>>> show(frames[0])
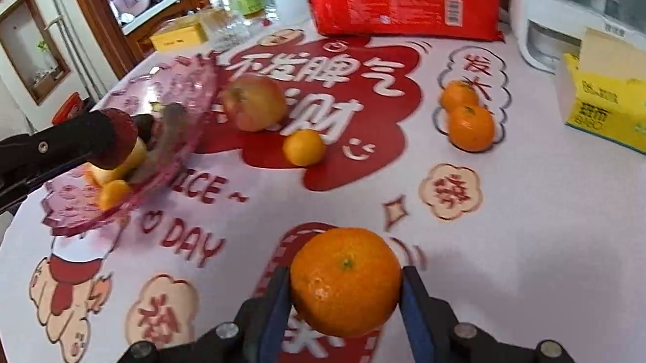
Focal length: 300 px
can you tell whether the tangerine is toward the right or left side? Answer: Right
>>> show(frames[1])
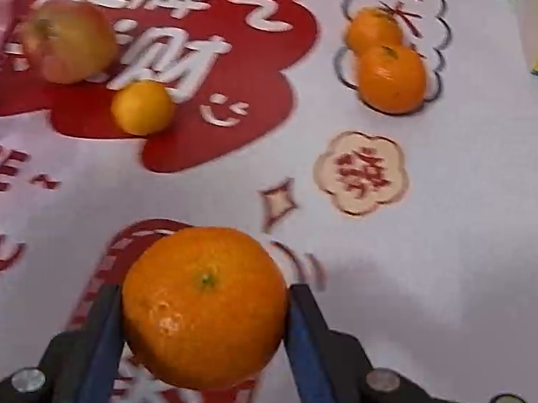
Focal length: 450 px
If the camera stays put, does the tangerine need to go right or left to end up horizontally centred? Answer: Left
